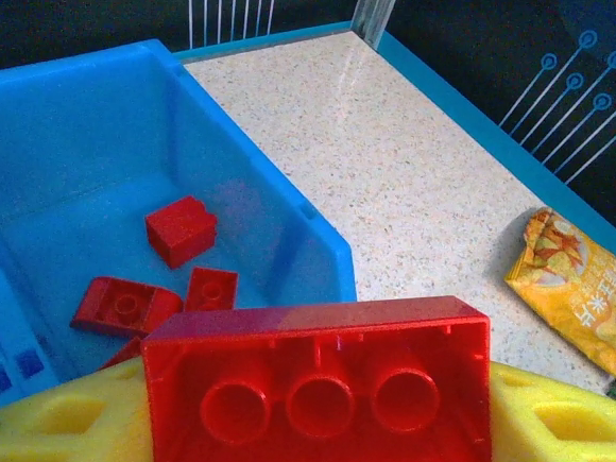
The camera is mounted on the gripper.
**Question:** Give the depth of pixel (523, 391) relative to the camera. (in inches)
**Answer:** approx. 2.9 inches

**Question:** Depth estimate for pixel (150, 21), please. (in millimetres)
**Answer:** approx. 438 millimetres

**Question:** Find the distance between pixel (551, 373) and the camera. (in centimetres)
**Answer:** approx. 33.0 centimetres

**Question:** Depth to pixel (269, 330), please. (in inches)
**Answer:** approx. 2.9 inches

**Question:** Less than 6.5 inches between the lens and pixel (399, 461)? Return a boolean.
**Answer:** true

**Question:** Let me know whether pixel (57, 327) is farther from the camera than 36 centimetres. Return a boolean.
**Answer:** false

